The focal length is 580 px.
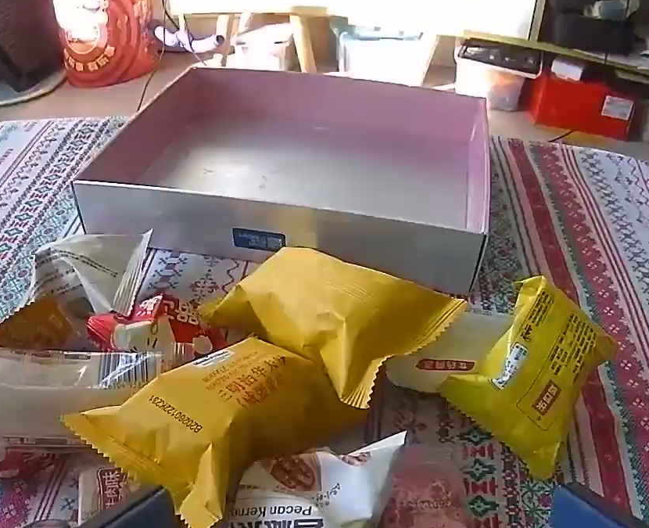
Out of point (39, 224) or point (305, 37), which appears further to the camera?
point (305, 37)

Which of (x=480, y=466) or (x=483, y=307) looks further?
(x=483, y=307)

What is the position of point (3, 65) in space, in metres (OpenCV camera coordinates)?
(-0.811, -0.531, 1.261)

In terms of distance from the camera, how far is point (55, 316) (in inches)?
9.35

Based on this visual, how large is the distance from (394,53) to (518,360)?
112.0 cm

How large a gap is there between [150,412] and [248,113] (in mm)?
351

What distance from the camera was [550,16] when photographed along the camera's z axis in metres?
1.068

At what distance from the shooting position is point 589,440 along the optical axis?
25.0 centimetres

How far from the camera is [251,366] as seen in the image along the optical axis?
0.219m

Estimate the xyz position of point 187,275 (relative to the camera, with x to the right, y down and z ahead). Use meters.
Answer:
(-0.080, 0.006, 0.336)

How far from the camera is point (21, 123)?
0.500m

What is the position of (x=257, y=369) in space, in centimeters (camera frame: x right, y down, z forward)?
(-2.6, 4.0, 21.8)

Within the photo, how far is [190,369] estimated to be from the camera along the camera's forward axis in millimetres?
212

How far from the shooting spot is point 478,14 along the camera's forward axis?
3.603 feet

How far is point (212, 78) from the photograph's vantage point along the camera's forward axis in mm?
479

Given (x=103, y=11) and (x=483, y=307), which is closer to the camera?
(x=483, y=307)

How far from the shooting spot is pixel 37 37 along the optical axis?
1333mm

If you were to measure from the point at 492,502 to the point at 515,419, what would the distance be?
38mm

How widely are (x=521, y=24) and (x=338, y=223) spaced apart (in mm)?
995

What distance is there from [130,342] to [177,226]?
0.345 ft

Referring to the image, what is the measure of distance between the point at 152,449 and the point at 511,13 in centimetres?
115.2

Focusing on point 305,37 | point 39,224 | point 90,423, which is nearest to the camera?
point 90,423

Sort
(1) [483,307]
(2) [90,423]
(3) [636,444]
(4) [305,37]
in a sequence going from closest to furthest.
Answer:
(2) [90,423]
(3) [636,444]
(1) [483,307]
(4) [305,37]
